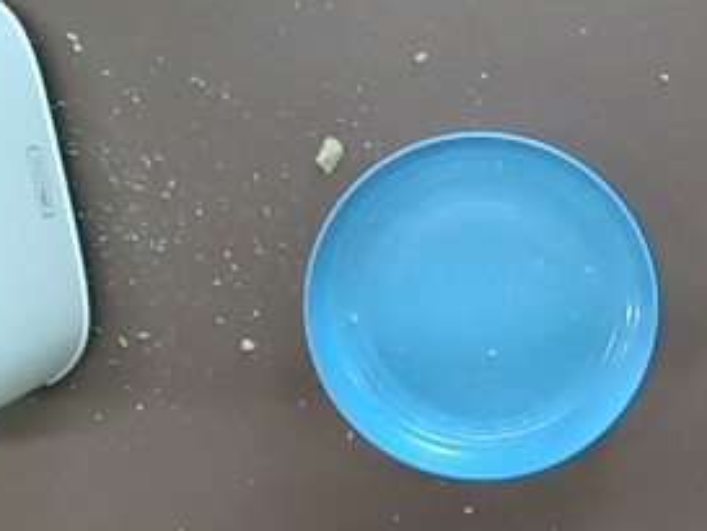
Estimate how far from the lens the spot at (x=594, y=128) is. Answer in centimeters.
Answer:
roughly 55.3 cm
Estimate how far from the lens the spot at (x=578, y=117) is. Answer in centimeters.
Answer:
roughly 55.4 cm
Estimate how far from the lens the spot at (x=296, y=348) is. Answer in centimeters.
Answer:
roughly 60.0 cm
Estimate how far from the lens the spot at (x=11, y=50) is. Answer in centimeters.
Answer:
roughly 55.9 cm
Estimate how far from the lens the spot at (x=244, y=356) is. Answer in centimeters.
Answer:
roughly 60.5 cm
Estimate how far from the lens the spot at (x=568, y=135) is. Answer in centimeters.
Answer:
roughly 55.6 cm
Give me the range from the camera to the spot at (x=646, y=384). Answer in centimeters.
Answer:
roughly 57.1 cm
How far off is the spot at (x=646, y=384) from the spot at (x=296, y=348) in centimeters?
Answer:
roughly 20.6 cm
